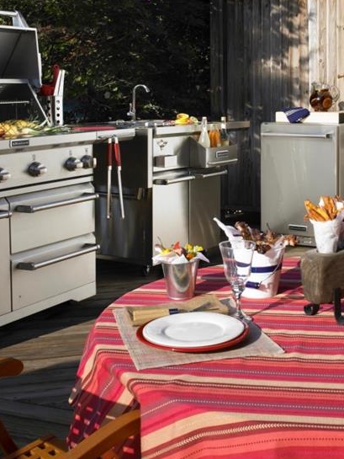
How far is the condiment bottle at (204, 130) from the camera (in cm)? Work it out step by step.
Edges: (202, 116), (206, 148)
Real size ≈ 22.4 cm
Size in the image = √((206 − 202)² + (148 − 116)²) = 32 px
Focal length ≈ 730 px
Depth = focal length × real size / size in the image = 730 × 22.4 / 32 = 511.0 cm
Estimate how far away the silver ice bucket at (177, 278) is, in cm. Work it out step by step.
Edges: (180, 263), (180, 301)
Real size ≈ 10.0 cm
Size in the image = 301 − 263 = 38 px
Depth = focal length × real size / size in the image = 730 × 10.0 / 38 = 192.1 cm
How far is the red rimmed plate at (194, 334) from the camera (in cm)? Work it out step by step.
Edges: (140, 331), (248, 331)
Real size ≈ 22.4 cm
Size in the image = 248 − 140 = 108 px
Depth = focal length × real size / size in the image = 730 × 22.4 / 108 = 151.4 cm
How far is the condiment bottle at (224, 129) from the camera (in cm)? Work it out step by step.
Edges: (222, 116), (225, 145)
Real size ≈ 21.7 cm
Size in the image = √((225 − 222)² + (145 − 116)²) = 29 px
Depth = focal length × real size / size in the image = 730 × 21.7 / 29 = 546.2 cm
